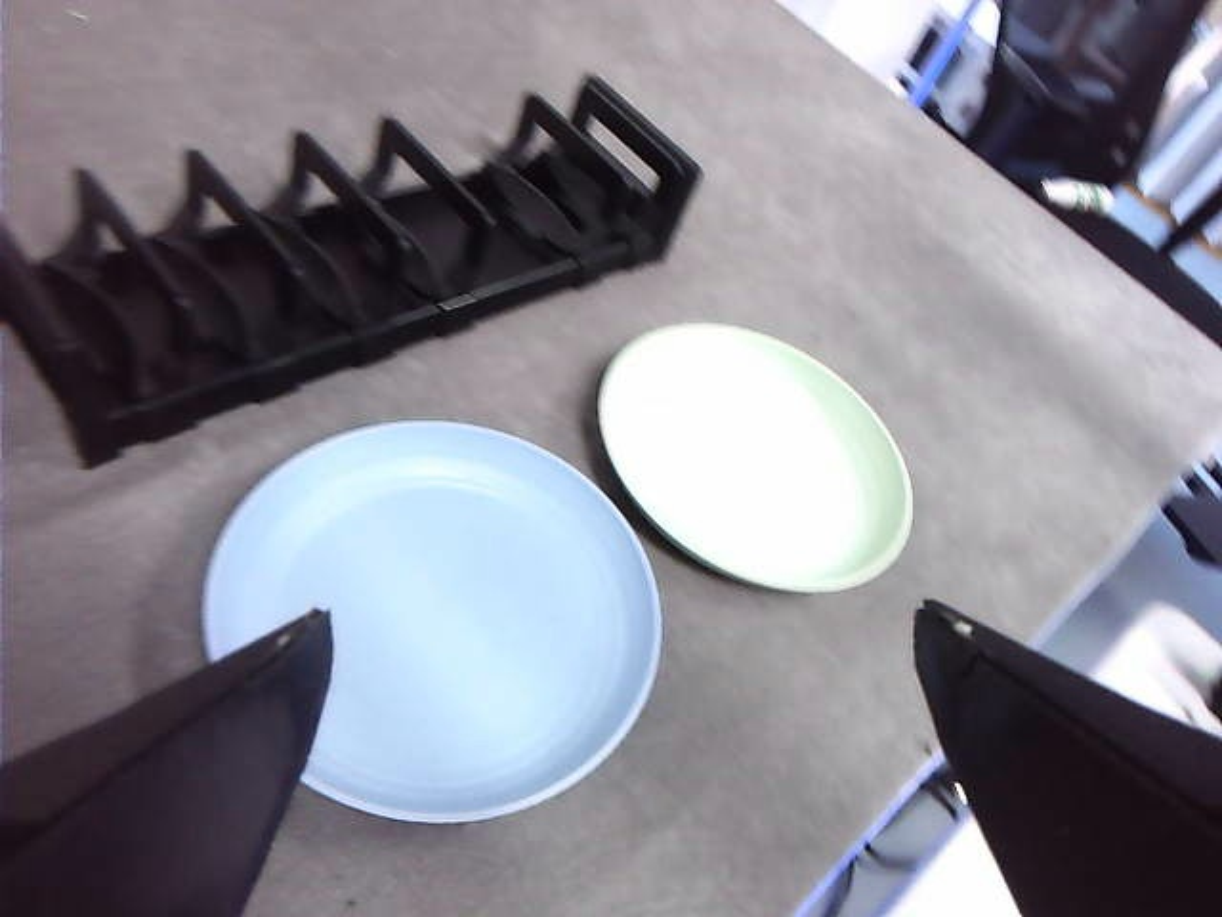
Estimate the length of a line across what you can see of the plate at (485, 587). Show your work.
Physical size ≈ 19.7 cm
Opposite edges: (310, 450), (569, 786)
Apparent size = sqrt((569 - 310)^2 + (786 - 450)^2) = 424 px
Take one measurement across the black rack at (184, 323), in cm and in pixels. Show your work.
Physical size ≈ 12.1 cm
Opposite edges: (312, 136), (390, 350)
Apparent size = sqrt((390 - 312)^2 + (350 - 136)^2) = 228 px
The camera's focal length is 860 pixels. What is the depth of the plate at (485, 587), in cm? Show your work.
Distance from the camera = focal length * physical size / apparent size = 860 * 19.7 / 424 = 40.0 cm
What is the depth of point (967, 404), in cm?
65.0
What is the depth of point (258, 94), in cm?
61.6
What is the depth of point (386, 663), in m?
0.383
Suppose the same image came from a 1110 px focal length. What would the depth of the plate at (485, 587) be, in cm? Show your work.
Distance from the camera = focal length * physical size / apparent size = 1110 * 19.7 / 424 = 51.6 cm
